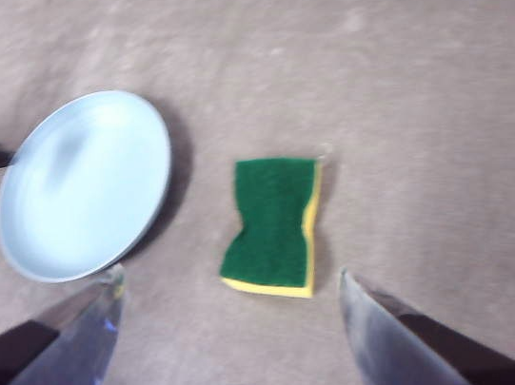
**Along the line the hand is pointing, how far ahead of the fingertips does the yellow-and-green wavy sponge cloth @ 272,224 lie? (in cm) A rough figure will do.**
17 cm

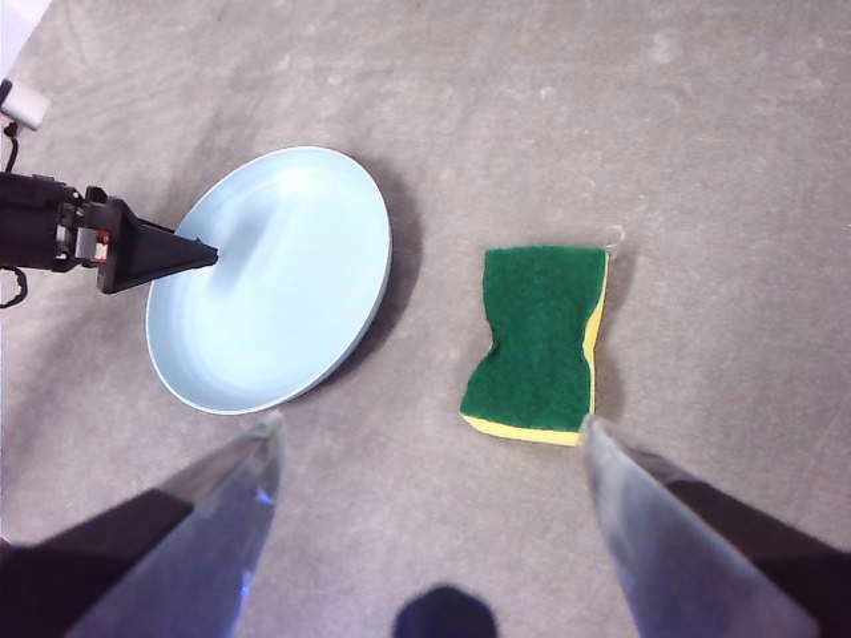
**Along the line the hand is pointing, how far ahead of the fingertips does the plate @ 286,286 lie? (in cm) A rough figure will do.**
29 cm

